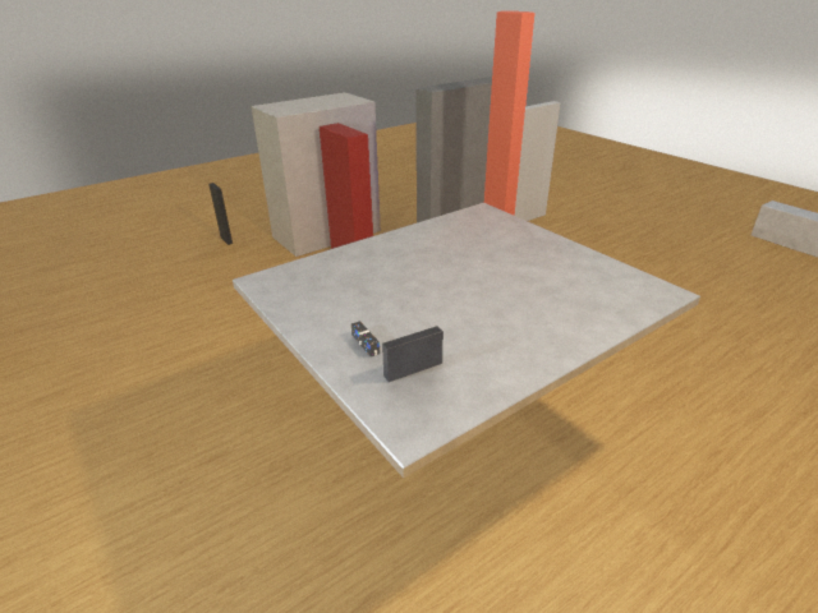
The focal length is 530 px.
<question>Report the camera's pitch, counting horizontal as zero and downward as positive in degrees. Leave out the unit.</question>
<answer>32</answer>
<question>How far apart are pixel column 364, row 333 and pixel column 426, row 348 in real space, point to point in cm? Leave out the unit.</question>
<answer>16.9</answer>
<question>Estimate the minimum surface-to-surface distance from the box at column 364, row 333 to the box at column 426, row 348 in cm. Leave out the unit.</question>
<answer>7.5</answer>
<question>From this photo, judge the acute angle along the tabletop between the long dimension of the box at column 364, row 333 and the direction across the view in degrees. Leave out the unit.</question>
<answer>60</answer>
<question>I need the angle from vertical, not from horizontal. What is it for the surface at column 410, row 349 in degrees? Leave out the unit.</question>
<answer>1</answer>
